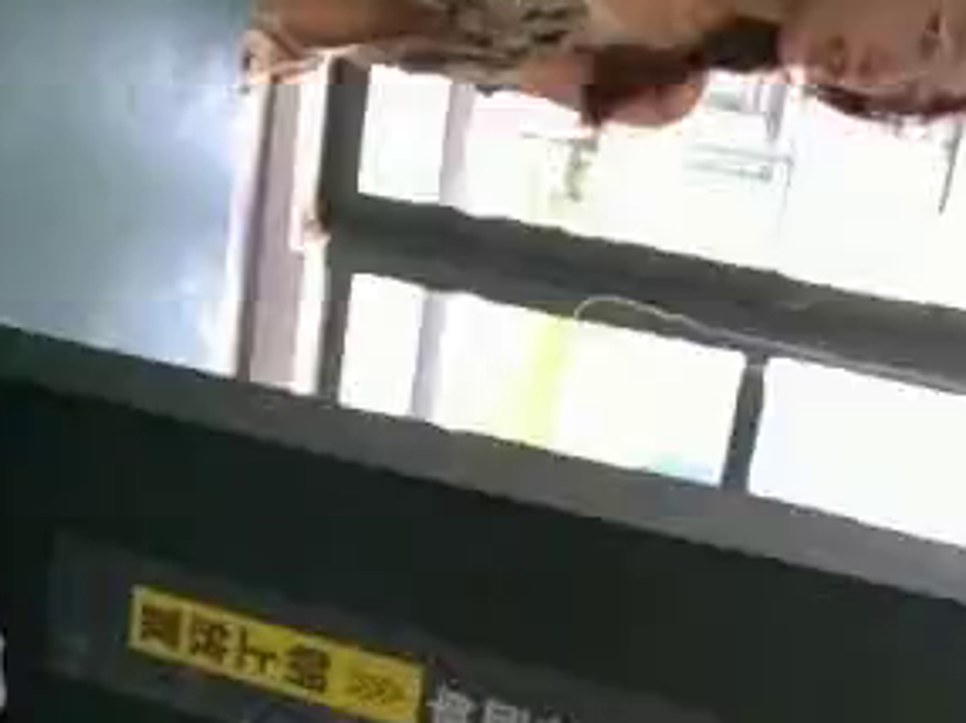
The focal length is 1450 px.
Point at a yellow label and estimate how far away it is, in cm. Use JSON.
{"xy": [190, 633], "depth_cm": 42.5}
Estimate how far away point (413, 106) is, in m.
2.472
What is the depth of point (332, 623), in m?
0.410
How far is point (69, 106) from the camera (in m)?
0.605
